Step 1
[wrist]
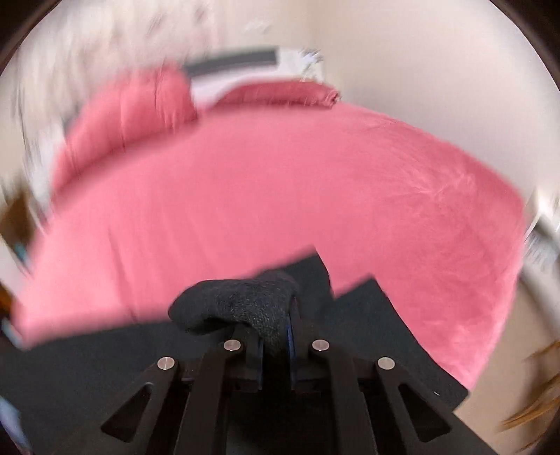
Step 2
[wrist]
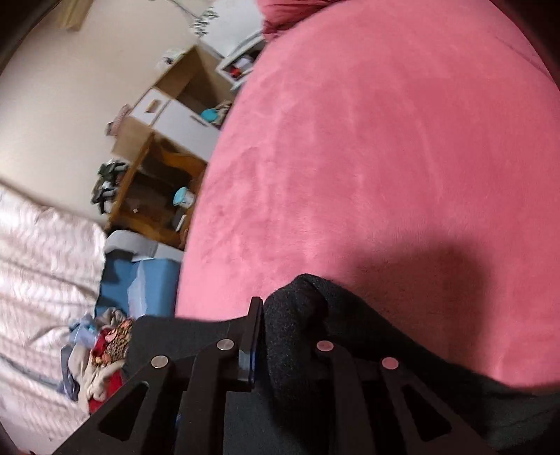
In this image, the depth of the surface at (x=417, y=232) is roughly 9.3 cm.
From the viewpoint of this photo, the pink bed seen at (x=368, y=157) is 12.5 cm away.
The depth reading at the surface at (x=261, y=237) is 16.6 cm.
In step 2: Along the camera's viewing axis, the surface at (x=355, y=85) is 15.2 cm out.
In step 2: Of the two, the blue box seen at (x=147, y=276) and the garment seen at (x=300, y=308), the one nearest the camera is the garment.
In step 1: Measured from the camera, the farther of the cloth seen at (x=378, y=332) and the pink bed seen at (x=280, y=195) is the pink bed.
